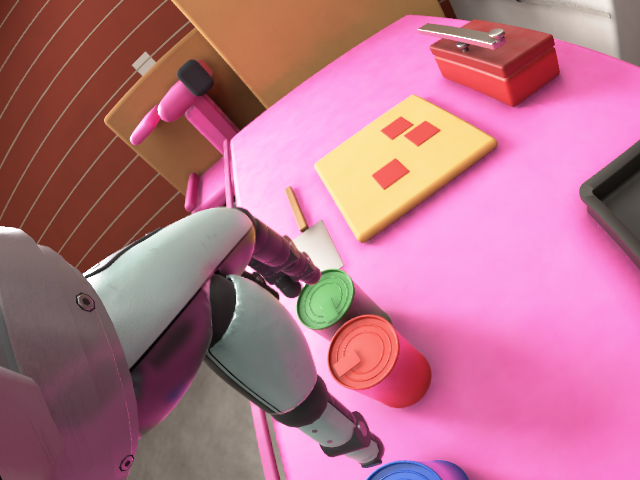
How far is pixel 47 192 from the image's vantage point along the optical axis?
2.013 m

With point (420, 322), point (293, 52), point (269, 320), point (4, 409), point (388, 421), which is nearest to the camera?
point (4, 409)

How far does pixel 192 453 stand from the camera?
136.5 cm

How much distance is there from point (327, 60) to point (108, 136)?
67.42 inches

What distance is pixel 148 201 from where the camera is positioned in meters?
2.364

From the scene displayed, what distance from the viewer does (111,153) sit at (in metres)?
2.043

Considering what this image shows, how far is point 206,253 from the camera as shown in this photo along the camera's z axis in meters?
0.090

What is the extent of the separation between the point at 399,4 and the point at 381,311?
1332 mm

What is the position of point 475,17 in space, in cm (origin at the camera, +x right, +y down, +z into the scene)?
(89.0, -127.3, 145.9)

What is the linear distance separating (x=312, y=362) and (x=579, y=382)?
0.281 m

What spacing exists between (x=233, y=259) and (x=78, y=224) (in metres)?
2.939

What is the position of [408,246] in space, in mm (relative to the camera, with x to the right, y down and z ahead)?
(117, 9, 430)

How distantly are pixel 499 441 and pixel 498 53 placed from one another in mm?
540

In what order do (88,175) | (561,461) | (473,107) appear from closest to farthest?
(561,461) < (473,107) < (88,175)

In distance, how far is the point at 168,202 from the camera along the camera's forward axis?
242.1 cm

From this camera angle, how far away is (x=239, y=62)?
1132 mm

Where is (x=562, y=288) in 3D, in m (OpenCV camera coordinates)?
(0.251, 0.050, 0.278)

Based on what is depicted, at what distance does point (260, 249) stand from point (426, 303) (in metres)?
0.272

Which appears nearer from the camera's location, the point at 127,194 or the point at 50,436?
the point at 50,436

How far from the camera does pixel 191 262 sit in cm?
8.2

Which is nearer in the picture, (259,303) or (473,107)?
(259,303)

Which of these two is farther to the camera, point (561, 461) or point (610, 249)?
point (610, 249)

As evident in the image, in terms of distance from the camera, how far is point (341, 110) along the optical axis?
2.553 feet
